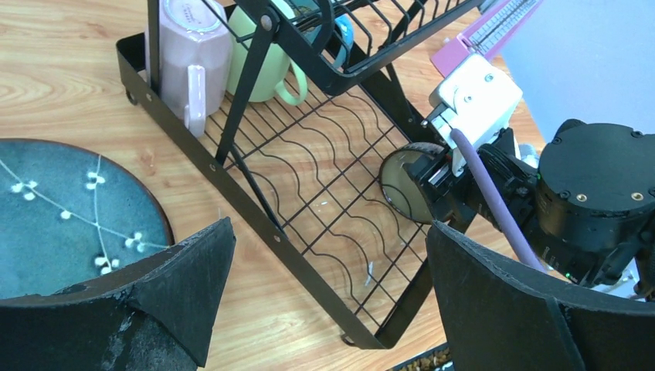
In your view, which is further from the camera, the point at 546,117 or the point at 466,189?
the point at 546,117

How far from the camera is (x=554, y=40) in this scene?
75.7 cm

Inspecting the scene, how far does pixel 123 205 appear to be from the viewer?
0.29m

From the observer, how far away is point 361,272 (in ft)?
1.38

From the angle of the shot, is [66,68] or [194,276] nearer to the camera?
[194,276]

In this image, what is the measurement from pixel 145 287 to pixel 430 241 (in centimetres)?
11.0

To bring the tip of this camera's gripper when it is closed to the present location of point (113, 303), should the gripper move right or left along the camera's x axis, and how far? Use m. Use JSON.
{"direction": "left", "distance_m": 0.042}

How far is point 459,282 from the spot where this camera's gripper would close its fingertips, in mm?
59

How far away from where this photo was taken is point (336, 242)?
42.0 centimetres

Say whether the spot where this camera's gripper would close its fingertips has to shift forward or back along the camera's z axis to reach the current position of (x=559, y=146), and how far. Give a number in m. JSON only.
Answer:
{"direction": "forward", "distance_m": 0.038}

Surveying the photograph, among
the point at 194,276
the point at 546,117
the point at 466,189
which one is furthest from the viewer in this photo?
the point at 546,117

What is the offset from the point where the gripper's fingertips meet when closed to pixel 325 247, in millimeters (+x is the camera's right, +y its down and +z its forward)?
(-8, 55, 262)

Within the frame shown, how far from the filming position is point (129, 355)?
0.07 metres

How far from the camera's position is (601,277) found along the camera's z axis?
0.730 feet

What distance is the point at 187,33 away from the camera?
0.28 m

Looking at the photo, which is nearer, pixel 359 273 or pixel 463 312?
pixel 463 312

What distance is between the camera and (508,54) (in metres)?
0.85

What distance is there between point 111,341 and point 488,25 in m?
0.69

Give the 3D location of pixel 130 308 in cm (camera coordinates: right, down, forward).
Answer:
(-4.3, 2.5, 7.0)

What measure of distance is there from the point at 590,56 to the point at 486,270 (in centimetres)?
84.6

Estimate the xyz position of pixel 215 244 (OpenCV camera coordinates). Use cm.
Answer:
(-4.4, 2.0, 12.2)

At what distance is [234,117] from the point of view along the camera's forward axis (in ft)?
0.86

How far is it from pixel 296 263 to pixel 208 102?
7.88 inches

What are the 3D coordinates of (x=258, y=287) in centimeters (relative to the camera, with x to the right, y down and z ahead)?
(-8.1, 10.6, 36.0)

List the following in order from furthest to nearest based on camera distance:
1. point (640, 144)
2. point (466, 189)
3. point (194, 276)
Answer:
point (466, 189) → point (640, 144) → point (194, 276)

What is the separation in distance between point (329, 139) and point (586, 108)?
61.3 cm

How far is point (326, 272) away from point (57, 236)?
0.854 feet
